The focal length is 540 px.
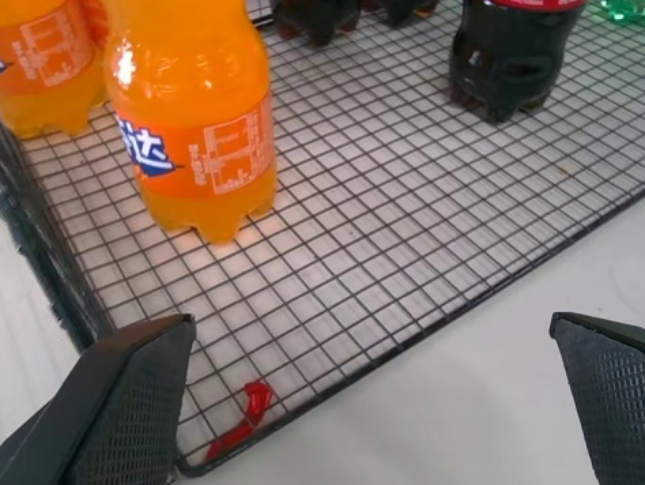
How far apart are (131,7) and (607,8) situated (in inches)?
13.49

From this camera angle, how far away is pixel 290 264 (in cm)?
24.0

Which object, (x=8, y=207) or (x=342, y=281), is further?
(x=342, y=281)

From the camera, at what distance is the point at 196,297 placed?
0.751 feet

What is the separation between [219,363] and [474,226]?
0.132 metres

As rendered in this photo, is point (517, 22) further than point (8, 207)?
Yes

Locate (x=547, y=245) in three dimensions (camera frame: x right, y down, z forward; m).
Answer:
(0.103, 0.002, 0.244)

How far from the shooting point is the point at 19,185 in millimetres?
102

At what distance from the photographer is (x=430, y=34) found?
376mm

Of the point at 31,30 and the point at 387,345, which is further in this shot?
the point at 31,30

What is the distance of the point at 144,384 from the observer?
78 mm

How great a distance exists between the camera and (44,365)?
8.07 inches

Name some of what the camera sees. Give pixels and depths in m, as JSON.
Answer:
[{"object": "small red scrap", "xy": [252, 403], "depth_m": 0.194}]

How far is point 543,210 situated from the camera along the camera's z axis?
259 millimetres

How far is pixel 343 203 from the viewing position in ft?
0.871

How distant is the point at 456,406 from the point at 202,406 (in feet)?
0.305

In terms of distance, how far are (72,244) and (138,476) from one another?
200 mm

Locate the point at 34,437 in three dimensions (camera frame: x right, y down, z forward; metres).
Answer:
(-0.034, 0.023, 0.062)
